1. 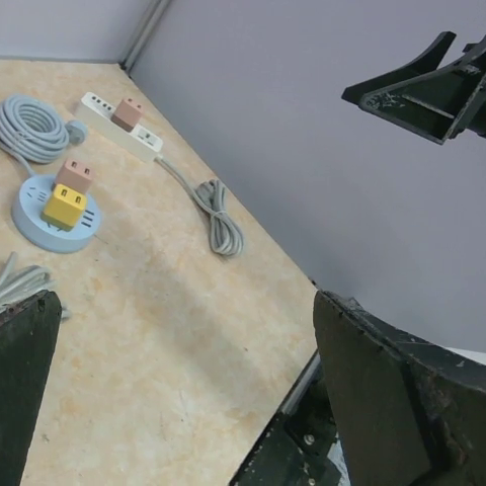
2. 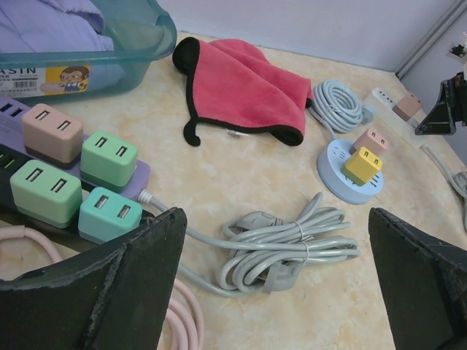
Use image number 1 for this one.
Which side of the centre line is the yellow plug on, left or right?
Left.
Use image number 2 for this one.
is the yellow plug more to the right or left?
Right.
